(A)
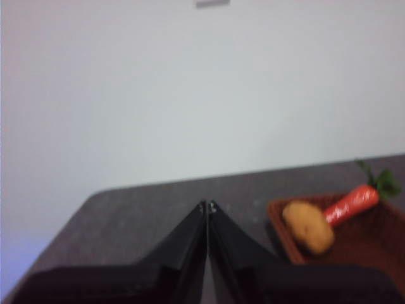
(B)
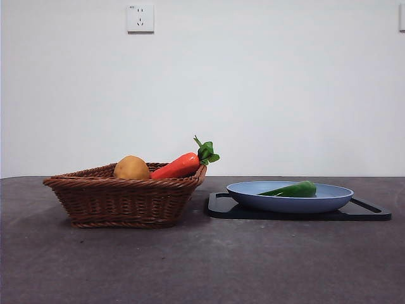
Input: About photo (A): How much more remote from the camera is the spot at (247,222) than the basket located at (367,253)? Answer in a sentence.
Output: The extra depth of the spot at (247,222) over the basket located at (367,253) is 14.1 centimeters.
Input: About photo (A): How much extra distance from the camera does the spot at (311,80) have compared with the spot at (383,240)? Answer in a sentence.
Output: Seen from the camera, the spot at (311,80) lies further off than the spot at (383,240) by about 31.9 centimeters.
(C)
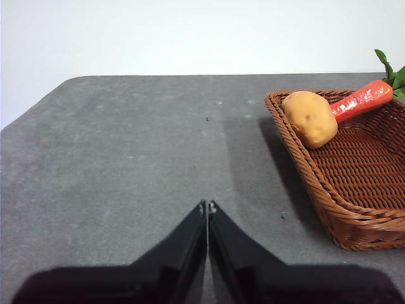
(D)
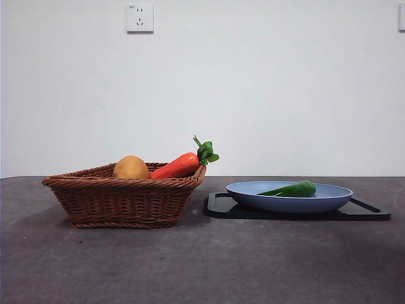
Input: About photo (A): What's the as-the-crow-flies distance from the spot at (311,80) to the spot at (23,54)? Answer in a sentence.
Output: Taking depth into account, the spot at (311,80) and the spot at (23,54) are 73.4 centimeters apart.
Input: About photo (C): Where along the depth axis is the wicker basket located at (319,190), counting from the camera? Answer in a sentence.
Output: From where the picture was taken, the wicker basket located at (319,190) is about 24.2 centimeters away.
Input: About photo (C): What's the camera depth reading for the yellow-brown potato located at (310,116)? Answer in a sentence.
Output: The distance from the camera to the yellow-brown potato located at (310,116) is 37.2 centimeters.
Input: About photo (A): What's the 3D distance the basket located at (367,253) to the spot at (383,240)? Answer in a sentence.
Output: Between the basket located at (367,253) and the spot at (383,240), the distance is 3.4 centimeters.
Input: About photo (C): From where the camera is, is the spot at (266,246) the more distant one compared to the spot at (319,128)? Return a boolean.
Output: False
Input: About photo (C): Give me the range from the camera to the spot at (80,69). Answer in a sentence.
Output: The range from the camera to the spot at (80,69) is 71.4 centimeters.
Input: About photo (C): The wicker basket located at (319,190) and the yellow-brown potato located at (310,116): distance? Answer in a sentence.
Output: The direct distance between the wicker basket located at (319,190) and the yellow-brown potato located at (310,116) works out to 15.6 centimeters.
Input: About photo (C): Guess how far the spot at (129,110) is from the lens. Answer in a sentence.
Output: Seen from the camera, the spot at (129,110) lies at a depth of 53.6 centimeters.
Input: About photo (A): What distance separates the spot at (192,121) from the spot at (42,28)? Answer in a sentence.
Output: Measured in 3D, the distance from the spot at (192,121) to the spot at (42,28) is 42.5 centimeters.
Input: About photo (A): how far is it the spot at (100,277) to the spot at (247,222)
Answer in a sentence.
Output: The spot at (247,222) lies at a distance from the spot at (100,277) of about 54.9 centimeters.
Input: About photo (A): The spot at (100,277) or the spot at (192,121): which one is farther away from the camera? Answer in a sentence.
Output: As for the spot at (100,277) and the spot at (192,121), the farther away is the spot at (192,121).
